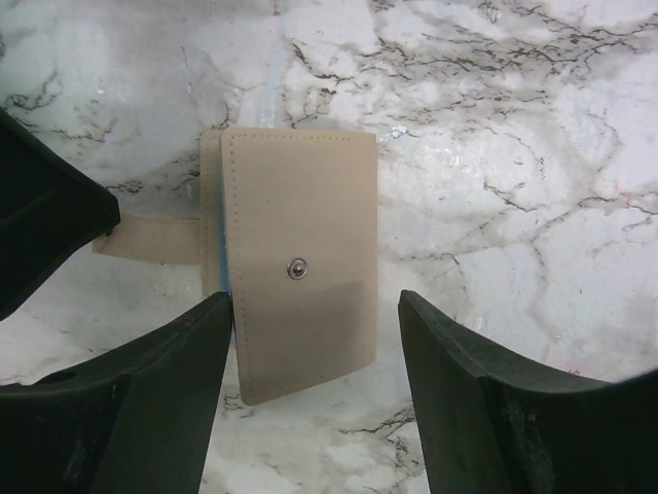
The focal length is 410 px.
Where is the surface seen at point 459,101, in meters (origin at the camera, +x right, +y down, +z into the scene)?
(0.060, -0.070, 0.191)

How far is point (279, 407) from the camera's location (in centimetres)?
20.8

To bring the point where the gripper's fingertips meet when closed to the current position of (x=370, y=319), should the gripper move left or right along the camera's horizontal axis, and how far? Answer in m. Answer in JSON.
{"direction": "right", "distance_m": 0.024}

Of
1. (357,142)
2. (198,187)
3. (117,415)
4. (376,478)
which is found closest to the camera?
(117,415)

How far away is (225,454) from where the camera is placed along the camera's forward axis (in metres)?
0.210

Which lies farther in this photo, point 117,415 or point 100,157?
point 100,157

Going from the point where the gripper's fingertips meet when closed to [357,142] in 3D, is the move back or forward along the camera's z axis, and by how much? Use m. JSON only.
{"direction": "forward", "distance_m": 0.019}

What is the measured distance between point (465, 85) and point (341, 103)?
0.059 m

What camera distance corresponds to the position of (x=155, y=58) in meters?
0.181

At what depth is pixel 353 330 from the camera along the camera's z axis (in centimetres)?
18.1

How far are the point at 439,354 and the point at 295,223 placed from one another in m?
0.080

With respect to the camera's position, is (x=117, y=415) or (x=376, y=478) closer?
(x=117, y=415)

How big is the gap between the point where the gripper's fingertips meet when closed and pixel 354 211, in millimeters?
44

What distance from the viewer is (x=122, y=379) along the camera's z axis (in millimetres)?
75

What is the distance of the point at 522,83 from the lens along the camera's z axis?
0.191 metres

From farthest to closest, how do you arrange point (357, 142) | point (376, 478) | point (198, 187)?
point (376, 478) > point (198, 187) > point (357, 142)

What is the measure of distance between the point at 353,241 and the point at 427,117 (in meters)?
0.072

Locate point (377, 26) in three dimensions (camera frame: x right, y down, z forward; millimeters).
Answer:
(21, -102, 184)

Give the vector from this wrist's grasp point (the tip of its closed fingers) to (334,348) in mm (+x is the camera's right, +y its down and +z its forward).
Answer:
(7, 24, 29)

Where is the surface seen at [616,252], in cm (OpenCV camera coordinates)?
(14.6, 0.2, 20.5)

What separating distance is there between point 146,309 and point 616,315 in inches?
9.47

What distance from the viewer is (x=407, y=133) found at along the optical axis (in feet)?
0.628

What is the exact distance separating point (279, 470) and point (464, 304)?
5.16 inches

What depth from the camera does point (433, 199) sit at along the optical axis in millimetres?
196

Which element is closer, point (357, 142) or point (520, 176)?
point (357, 142)

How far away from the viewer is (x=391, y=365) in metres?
0.207

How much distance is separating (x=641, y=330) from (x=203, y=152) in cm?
24.1
